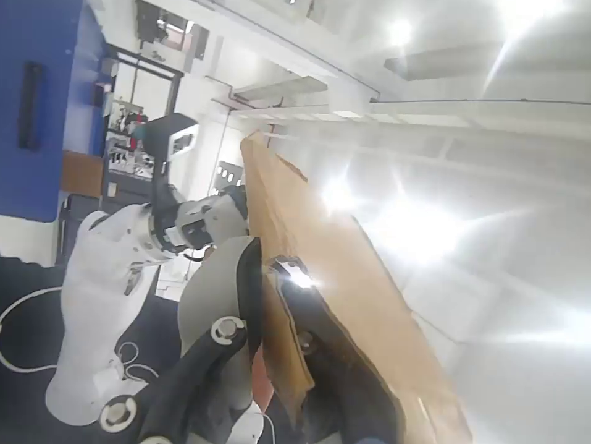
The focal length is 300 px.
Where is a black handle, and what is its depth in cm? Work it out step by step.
Pixel: (33, 70)
Endpoints: (27, 149), (33, 61)
Size in the image = sqrt((33 - 27)^2 + (149 - 61)^2) = 88 px
Real size ≈ 13.8 cm
Depth = focal length * real size / size in the image = 300 * 13.8 / 88 = 47.0 cm
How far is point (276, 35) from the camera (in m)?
5.037
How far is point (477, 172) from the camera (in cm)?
436.6
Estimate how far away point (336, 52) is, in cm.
534.0
